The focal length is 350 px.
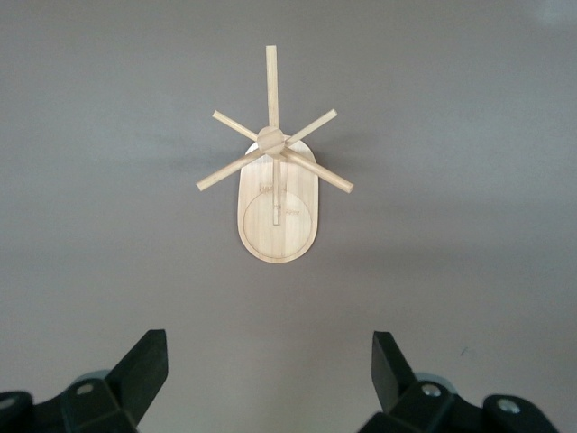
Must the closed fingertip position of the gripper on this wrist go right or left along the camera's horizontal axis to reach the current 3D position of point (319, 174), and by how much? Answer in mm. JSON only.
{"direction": "right", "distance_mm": 38}

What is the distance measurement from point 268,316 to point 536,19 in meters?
0.68

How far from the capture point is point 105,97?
0.59 metres

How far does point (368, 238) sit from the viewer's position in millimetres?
624

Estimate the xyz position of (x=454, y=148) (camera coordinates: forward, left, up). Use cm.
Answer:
(60.2, -28.3, 12.5)

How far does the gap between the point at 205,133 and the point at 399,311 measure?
47.3cm

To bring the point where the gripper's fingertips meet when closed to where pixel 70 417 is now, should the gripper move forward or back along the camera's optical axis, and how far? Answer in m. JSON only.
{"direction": "back", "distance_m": 0.070}

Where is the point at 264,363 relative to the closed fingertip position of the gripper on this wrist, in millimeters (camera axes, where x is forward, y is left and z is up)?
(492, 40, -208)

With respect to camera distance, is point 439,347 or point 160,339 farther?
point 439,347

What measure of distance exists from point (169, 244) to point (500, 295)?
2.009 feet

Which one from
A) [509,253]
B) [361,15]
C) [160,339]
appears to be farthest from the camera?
[509,253]

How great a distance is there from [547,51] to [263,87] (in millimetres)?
480

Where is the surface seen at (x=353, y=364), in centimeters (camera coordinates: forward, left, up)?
(65.7, -11.8, -27.3)

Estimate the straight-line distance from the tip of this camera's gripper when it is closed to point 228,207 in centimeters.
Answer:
46.9

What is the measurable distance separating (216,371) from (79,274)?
308 millimetres

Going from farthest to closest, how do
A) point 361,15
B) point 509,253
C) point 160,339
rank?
point 509,253 → point 361,15 → point 160,339

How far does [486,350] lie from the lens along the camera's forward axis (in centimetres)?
65.4

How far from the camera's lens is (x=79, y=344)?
2.125 ft

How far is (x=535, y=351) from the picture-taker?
65.4cm

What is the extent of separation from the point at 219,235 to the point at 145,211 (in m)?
0.14

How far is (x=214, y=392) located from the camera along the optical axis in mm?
663

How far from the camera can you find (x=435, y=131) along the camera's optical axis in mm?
598

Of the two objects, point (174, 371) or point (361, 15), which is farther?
point (174, 371)

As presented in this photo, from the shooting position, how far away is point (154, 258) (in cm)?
62.6

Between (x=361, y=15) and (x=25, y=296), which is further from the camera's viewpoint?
(x=25, y=296)

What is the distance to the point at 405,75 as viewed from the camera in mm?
585

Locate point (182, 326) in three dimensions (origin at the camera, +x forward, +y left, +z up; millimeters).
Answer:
(645, 201, -196)
